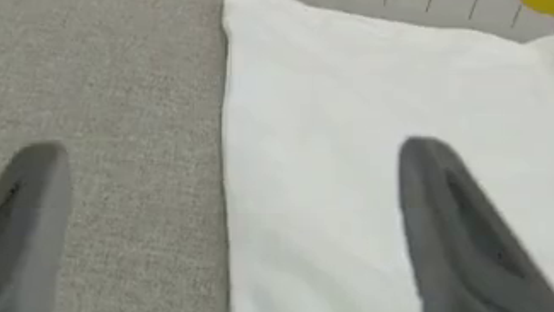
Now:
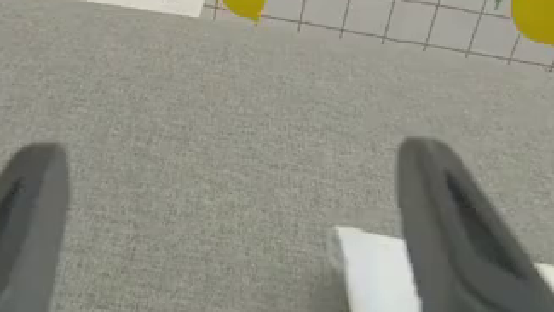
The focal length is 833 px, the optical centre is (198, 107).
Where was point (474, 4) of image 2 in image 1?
out of view
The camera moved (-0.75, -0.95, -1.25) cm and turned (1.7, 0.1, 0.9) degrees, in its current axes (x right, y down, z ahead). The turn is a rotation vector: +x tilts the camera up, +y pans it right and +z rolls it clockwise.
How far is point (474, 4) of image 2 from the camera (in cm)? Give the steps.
Match in image 1: out of view, so can't triangulate
Estimated depth: about 93.7 cm
